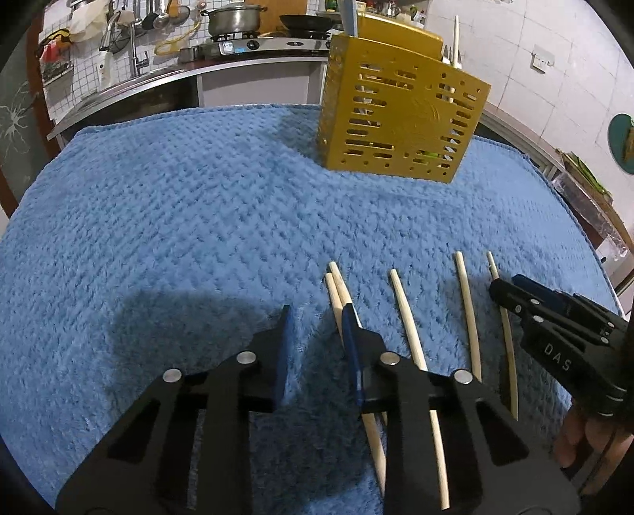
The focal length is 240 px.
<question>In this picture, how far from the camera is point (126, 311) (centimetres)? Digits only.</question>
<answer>11.5</answer>
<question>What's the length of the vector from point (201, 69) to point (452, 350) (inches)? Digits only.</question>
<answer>39.5</answer>
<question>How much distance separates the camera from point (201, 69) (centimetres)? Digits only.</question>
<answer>61.9</answer>
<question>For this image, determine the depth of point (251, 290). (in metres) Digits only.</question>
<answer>0.138</answer>
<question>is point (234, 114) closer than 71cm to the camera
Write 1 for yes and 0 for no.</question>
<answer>1</answer>
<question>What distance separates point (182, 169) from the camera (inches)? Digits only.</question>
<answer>8.1</answer>
